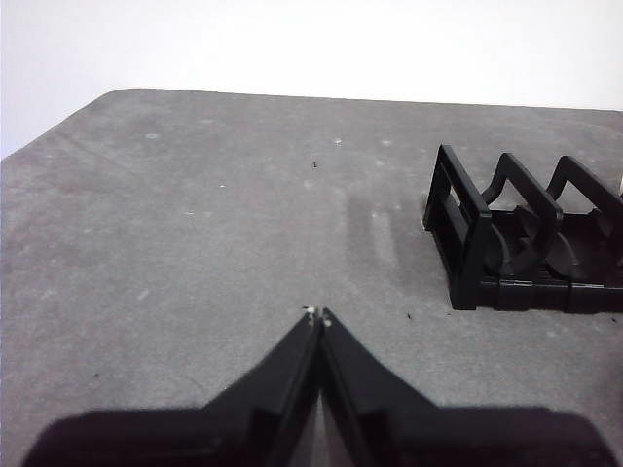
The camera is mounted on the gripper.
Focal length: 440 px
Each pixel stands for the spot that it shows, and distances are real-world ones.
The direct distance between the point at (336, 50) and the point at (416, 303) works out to 53.3 centimeters.
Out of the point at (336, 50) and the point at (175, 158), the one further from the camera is the point at (336, 50).
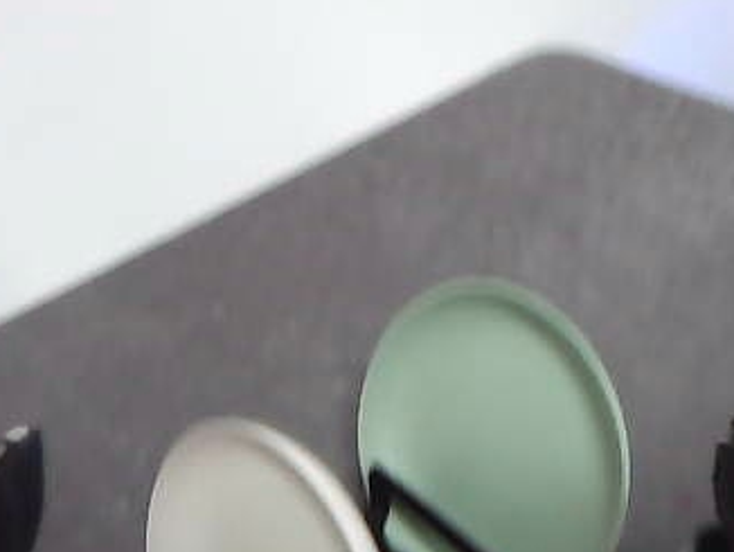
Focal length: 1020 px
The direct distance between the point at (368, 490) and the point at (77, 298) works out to 39.0 centimeters.
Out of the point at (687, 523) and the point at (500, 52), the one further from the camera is the point at (500, 52).
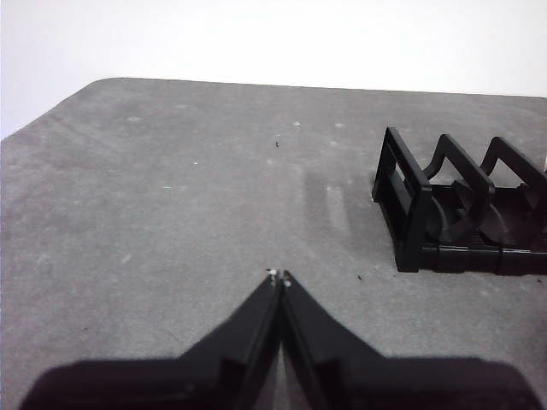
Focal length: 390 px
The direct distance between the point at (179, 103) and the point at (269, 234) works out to 37.2 centimeters.
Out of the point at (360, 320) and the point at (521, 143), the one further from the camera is the point at (521, 143).
